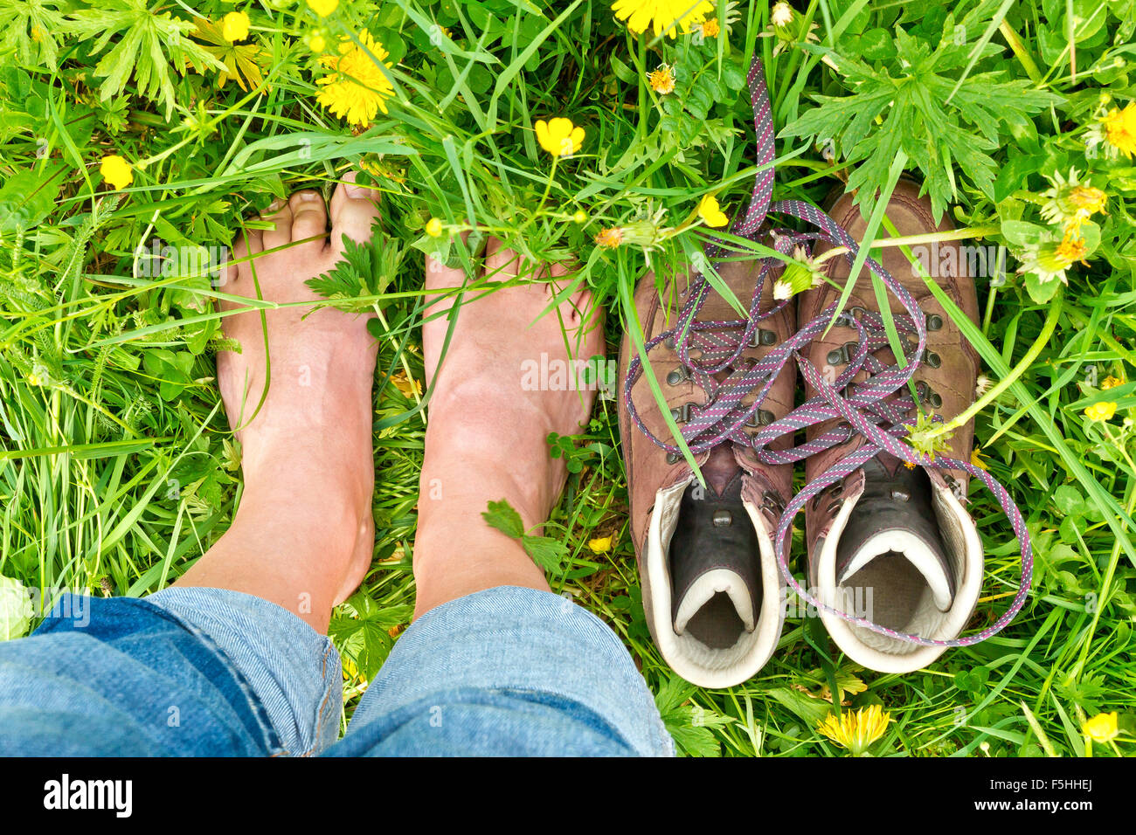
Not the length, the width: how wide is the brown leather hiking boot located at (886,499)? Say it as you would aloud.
nine centimetres

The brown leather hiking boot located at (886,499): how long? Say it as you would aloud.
twenty-seven centimetres

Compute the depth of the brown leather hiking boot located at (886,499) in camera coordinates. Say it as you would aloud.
fifty-five centimetres

